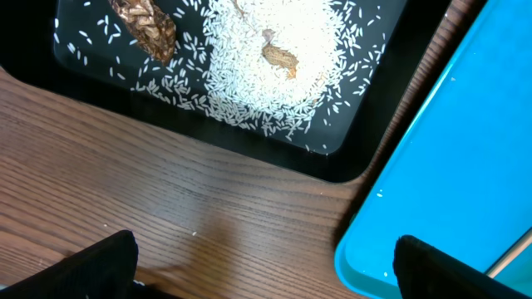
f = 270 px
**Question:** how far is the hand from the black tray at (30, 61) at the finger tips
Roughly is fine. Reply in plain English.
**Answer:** Close to 214 mm.

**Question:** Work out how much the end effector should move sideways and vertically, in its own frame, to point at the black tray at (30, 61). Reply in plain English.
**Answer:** The sideways and vertical offset from the gripper's axis to the black tray at (30, 61) is 167 mm to the left and 46 mm up.

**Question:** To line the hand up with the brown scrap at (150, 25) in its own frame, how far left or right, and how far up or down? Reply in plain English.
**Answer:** Move 78 mm to the left and 68 mm up.

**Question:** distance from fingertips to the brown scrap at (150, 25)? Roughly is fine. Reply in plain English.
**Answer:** Close to 166 mm.

